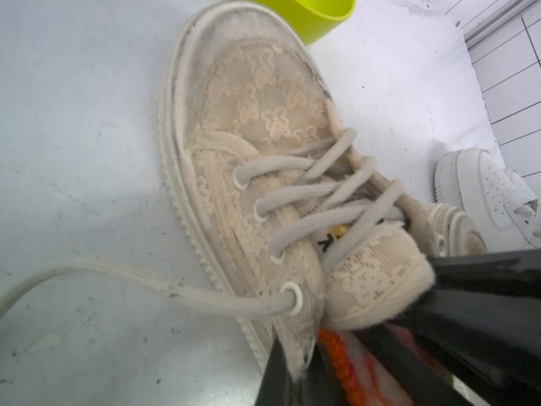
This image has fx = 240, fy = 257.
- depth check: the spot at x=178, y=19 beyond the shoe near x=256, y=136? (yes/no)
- yes
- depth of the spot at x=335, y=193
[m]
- I'd estimate 0.088 meters.
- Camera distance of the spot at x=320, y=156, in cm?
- The camera is 10.5 centimeters from the spot at x=320, y=156.
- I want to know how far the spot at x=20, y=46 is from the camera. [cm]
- The camera is 11.9 centimeters from the spot at x=20, y=46.
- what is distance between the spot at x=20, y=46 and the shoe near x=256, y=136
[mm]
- The distance is about 114 millimeters.
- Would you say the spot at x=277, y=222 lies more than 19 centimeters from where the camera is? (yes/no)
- no
